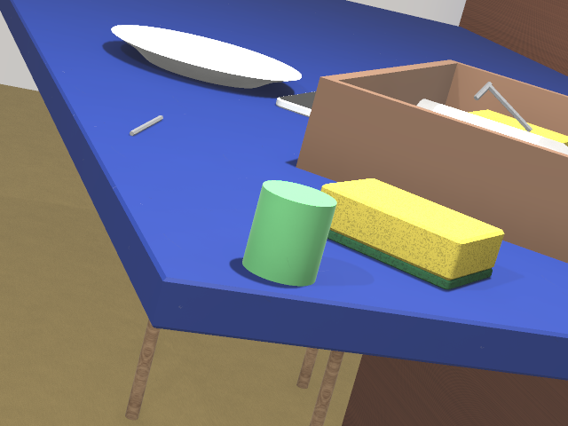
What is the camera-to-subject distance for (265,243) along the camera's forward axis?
2.387 feet

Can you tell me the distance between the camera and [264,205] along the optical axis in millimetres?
728

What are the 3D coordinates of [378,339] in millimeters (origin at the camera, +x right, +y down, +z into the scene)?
(54, 73, 739)

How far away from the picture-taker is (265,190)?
72.8 cm

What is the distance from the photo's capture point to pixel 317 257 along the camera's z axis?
0.74m

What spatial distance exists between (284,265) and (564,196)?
0.30 metres

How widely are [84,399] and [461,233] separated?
200.5 centimetres

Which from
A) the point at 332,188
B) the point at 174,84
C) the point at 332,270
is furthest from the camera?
the point at 174,84

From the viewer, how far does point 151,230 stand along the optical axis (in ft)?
2.50

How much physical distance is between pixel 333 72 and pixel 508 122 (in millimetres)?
361

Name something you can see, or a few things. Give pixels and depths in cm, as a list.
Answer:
- sponge (413, 233): 81.0 cm
- cylinder (288, 232): 72.2 cm

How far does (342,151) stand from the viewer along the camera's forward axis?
1005 millimetres

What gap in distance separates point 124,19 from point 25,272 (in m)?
1.88

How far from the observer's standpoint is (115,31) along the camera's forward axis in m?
1.32

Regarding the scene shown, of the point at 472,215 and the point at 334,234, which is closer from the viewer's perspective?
the point at 334,234

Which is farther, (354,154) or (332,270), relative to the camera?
(354,154)

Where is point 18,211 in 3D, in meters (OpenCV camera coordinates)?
(-0.788, -0.004, 3.806)

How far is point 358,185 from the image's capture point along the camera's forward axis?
2.837ft
